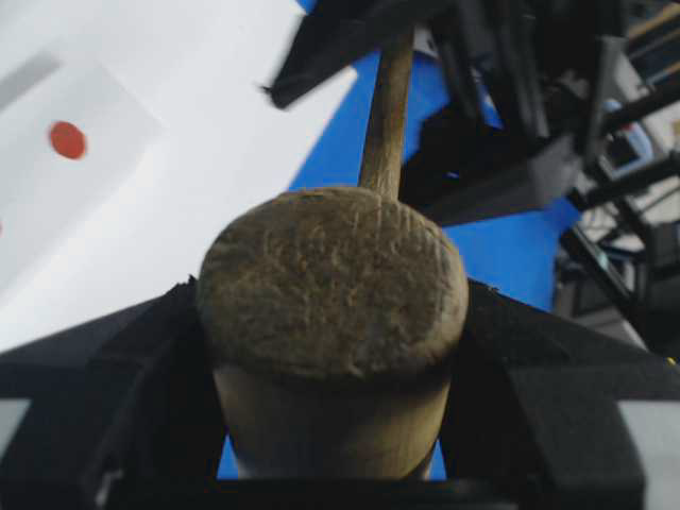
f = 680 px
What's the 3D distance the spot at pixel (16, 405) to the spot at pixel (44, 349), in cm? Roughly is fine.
1 centimeter.
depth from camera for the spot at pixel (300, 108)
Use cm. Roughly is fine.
49 centimeters.
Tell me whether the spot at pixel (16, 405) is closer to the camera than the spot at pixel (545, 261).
Yes.
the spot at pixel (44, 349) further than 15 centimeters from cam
No.
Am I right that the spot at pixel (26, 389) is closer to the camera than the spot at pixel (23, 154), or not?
Yes.
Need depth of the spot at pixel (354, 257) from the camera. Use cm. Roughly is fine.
10 centimeters.
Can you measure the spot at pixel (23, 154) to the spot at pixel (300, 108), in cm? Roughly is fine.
23 centimeters.
